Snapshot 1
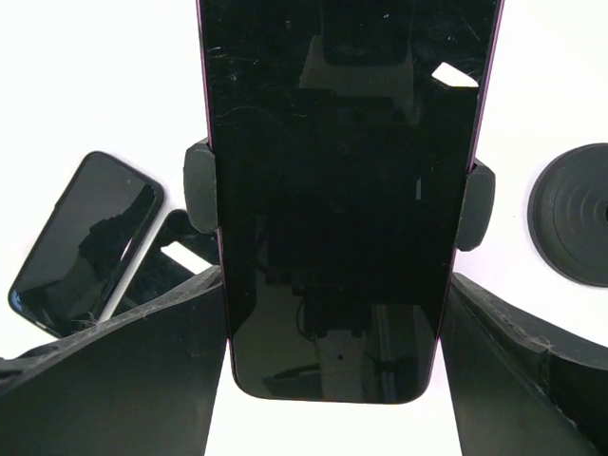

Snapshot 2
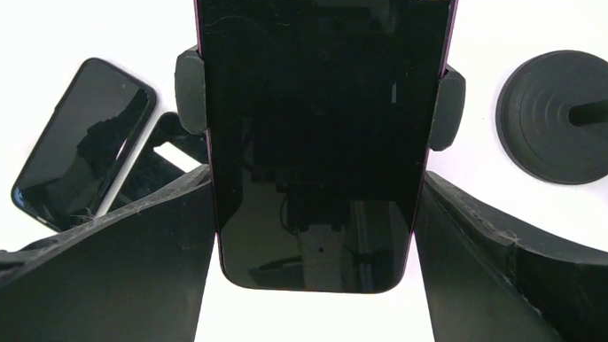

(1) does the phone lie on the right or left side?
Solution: Left
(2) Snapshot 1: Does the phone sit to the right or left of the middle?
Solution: Left
